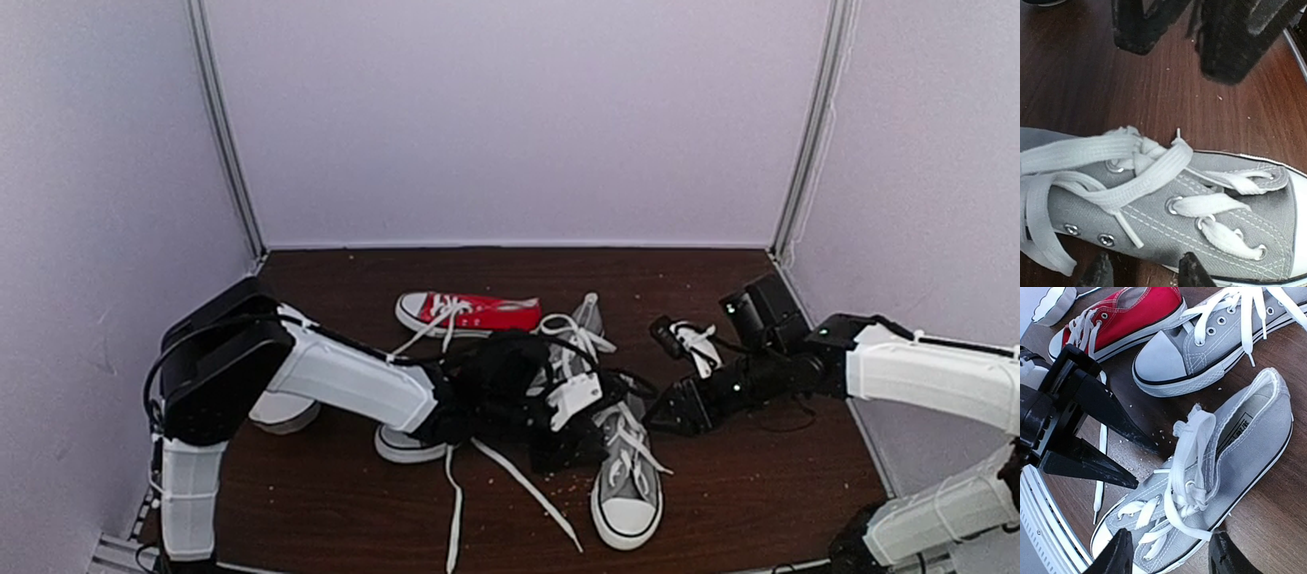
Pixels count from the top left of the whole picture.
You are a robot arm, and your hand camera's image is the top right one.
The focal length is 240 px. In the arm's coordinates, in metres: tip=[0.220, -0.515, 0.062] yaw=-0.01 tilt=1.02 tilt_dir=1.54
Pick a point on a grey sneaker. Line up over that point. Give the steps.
Grey sneaker: at (1151, 204)
Spot straight below the gripper: (1145, 264)
Offset right in the picture ≈ 0.002 m
Offset up in the picture ≈ 0.024 m
Picture right, in the arm's axes = (cos(yaw), sin(yaw)) = (cos(-0.01), sin(-0.01)) = (1.000, -0.010)
Picture up, in the arm's axes = (-sin(yaw), cos(yaw)) = (0.010, 1.000)
Move = offset right × picture right + offset up × picture up = 0.002 × (1.000, -0.010) + 0.024 × (0.010, 1.000) = (0.002, 0.024) m
Target = tip + move = (0.220, -0.515) + (0.002, 0.024) = (0.222, -0.491) m
Distance to move = √(0.002² + 0.024²) = 0.024 m
Lined up before moving (within 0.02 m)? 0.024 ≥ 0.02, so no
